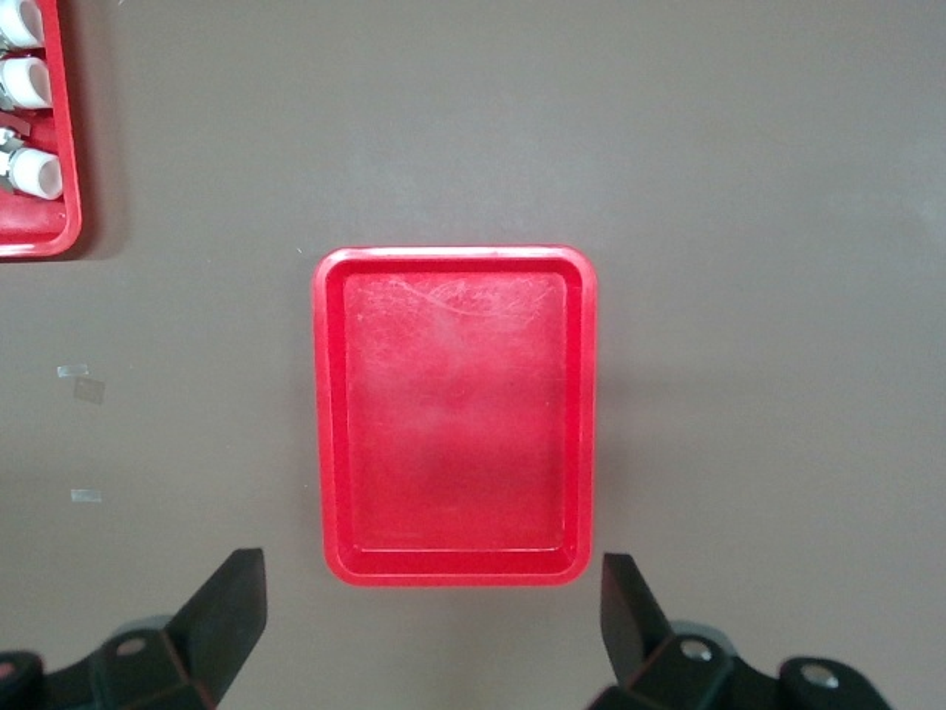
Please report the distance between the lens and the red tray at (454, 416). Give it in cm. About 57.7 cm.
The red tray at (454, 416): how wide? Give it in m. About 0.267 m.
